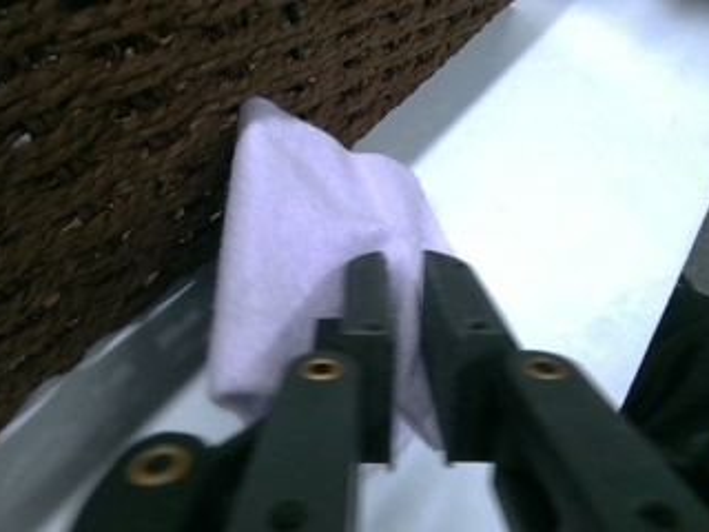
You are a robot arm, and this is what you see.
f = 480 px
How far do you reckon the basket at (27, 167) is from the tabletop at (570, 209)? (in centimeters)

18.1 centimetres.

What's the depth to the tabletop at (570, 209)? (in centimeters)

19.3 centimetres.

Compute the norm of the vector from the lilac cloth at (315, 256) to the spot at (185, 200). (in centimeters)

5.9 centimetres.

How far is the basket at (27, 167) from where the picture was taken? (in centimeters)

9.5 centimetres.

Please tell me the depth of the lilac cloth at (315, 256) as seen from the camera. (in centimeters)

9.8 centimetres.

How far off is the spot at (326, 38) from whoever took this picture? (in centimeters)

15.0 centimetres.

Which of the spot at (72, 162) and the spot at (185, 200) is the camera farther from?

The spot at (185, 200).

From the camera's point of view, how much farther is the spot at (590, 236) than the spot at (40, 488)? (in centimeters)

6.2 centimetres.

